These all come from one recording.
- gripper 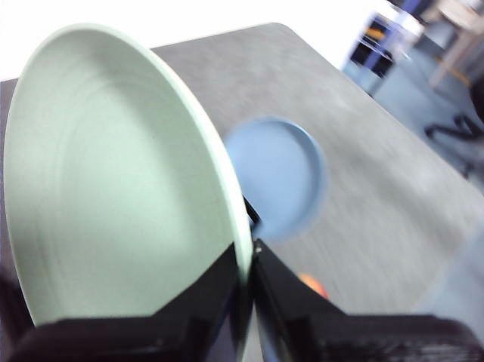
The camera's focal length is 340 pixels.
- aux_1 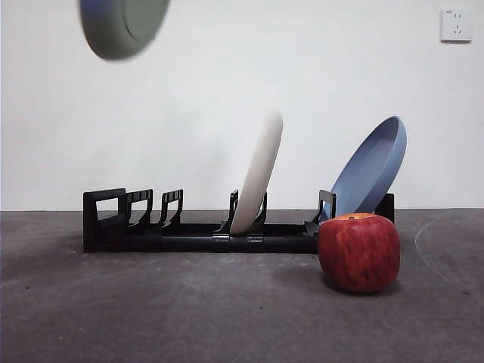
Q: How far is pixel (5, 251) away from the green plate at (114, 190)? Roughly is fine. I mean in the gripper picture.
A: 15 inches.
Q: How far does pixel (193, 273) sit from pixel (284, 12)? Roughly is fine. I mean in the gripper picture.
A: 41 inches.
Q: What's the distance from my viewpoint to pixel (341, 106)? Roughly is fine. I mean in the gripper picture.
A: 35 inches.
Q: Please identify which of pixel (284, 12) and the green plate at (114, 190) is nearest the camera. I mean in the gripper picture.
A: The green plate at (114, 190).
